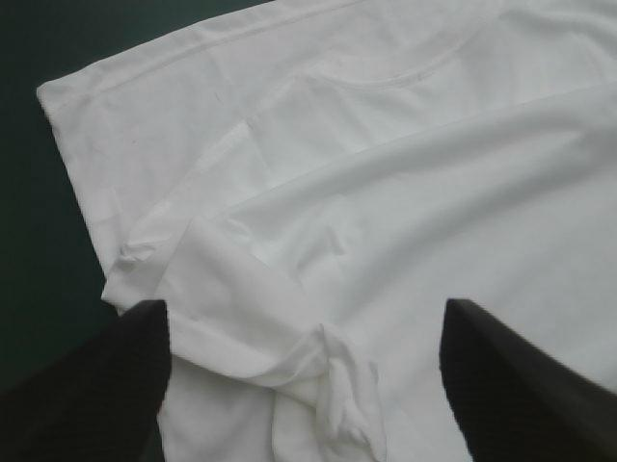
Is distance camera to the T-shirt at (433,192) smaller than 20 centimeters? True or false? false
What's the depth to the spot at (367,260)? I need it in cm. 31.8
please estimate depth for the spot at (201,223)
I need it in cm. 31.7
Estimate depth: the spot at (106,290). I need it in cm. 29.7
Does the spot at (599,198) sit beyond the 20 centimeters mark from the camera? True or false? true
